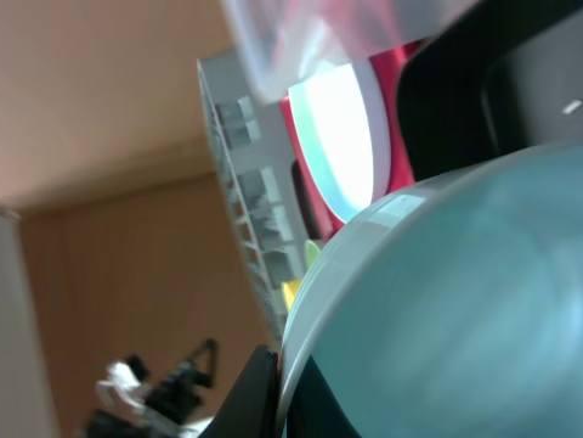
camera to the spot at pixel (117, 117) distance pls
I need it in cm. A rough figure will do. 79 cm
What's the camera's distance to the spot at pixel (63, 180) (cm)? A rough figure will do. 100 cm
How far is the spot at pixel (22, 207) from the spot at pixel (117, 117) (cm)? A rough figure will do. 53 cm
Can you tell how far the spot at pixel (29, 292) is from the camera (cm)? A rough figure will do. 108 cm
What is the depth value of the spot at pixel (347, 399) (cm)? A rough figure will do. 12 cm
